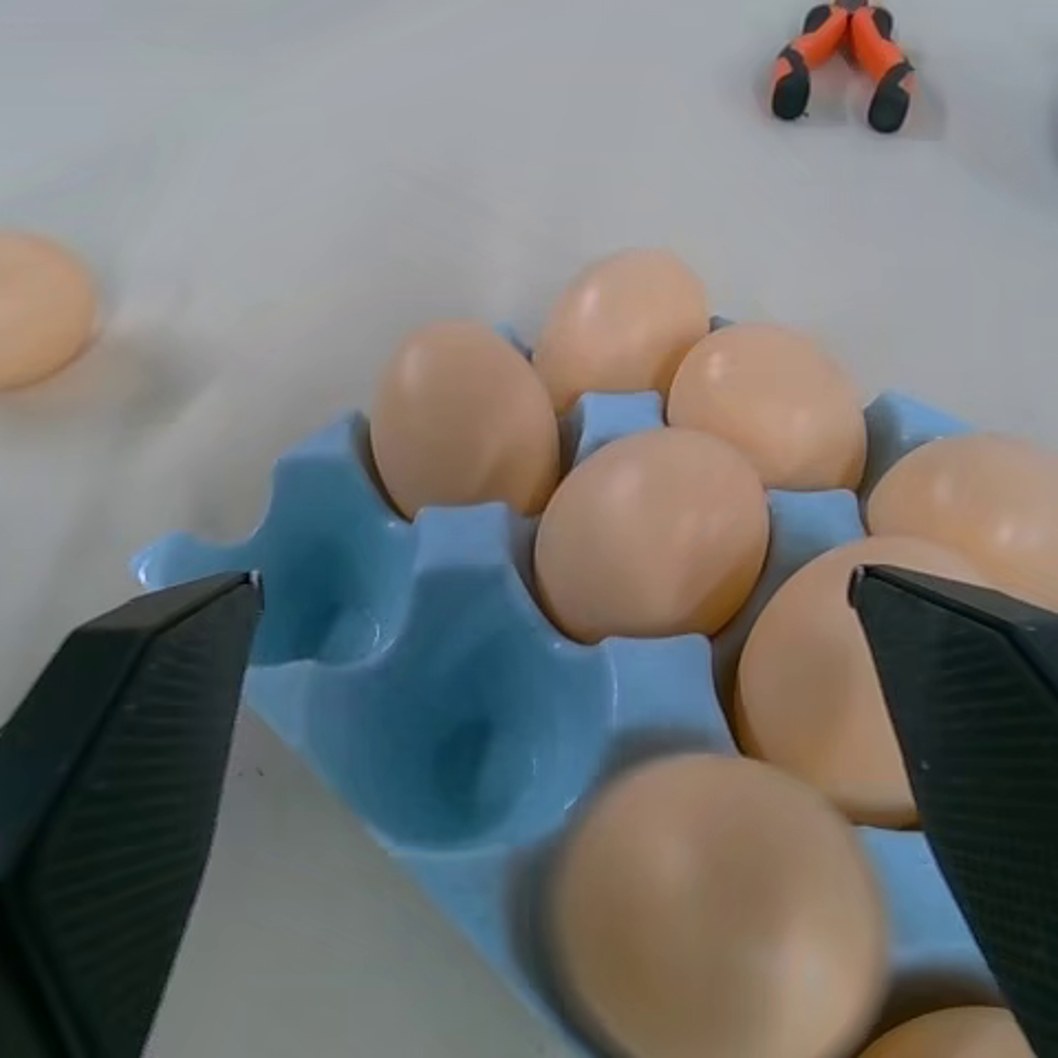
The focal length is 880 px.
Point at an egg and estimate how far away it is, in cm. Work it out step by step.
Pixel: (719, 909)
Opposite edges: (547, 905), (882, 905)
Apparent size = 882 - 547 = 335 px
Physical size ≈ 4.6 cm
Distance from the camera = focal length × physical size / apparent size = 880 × 4.6 / 335 = 12.1 cm
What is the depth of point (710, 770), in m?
0.122
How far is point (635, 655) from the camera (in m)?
0.147
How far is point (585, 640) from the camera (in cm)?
16.2
